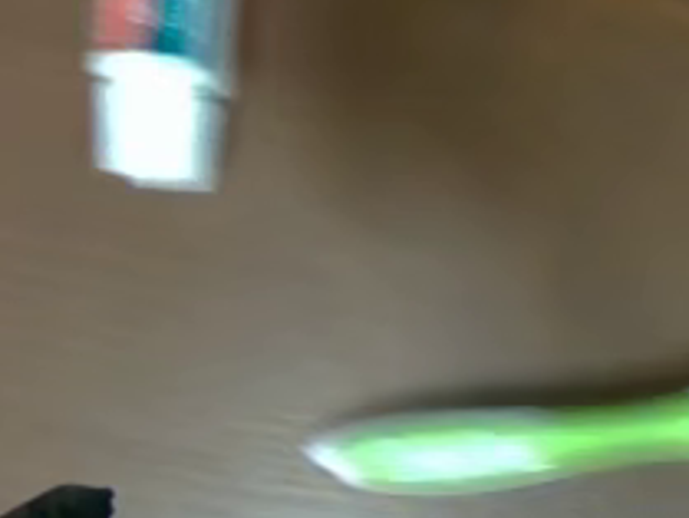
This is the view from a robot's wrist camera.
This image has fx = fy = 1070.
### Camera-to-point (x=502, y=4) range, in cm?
22.8 cm

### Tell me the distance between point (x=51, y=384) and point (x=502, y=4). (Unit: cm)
12.3 cm

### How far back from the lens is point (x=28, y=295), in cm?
24.5 cm

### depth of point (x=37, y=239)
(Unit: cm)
24.4 cm

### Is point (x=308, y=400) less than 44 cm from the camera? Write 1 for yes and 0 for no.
1

